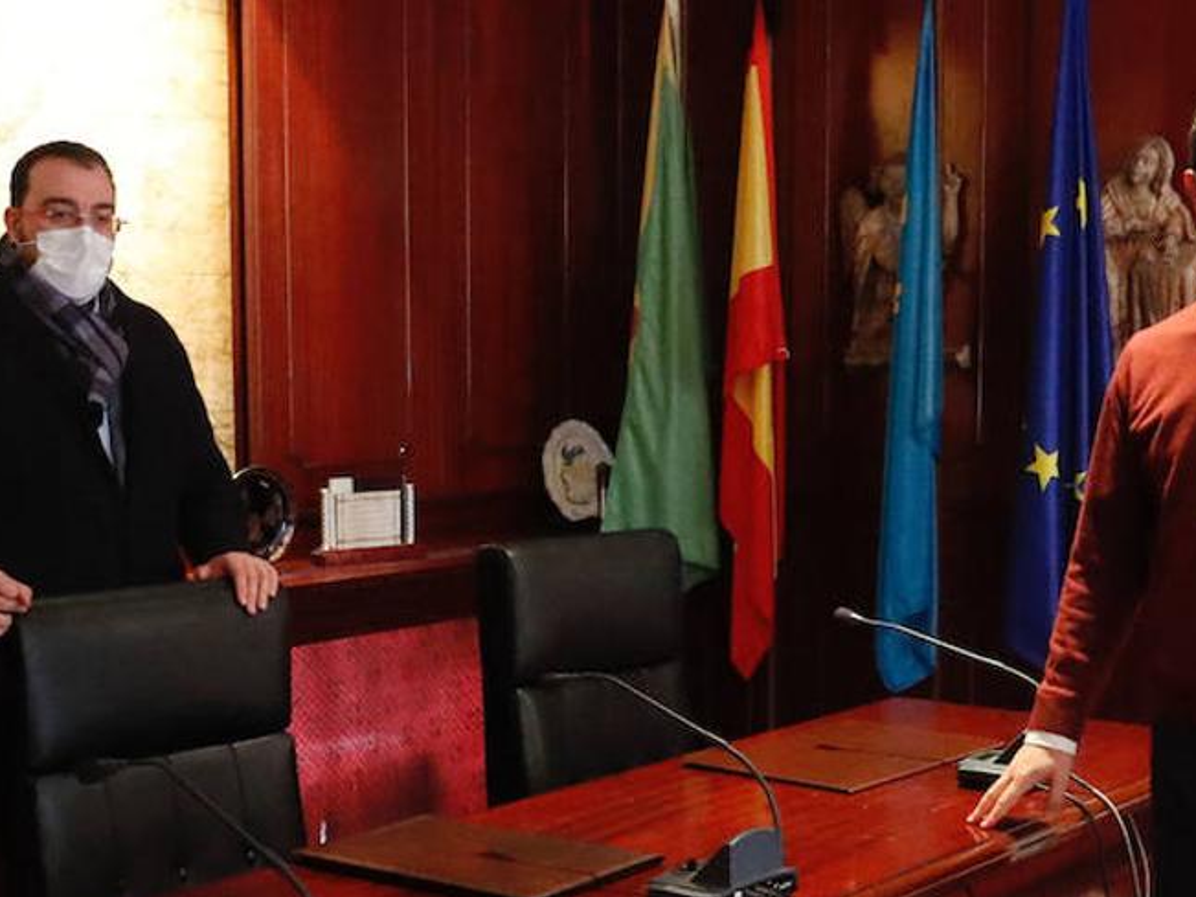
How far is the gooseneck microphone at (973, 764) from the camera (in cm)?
281.6
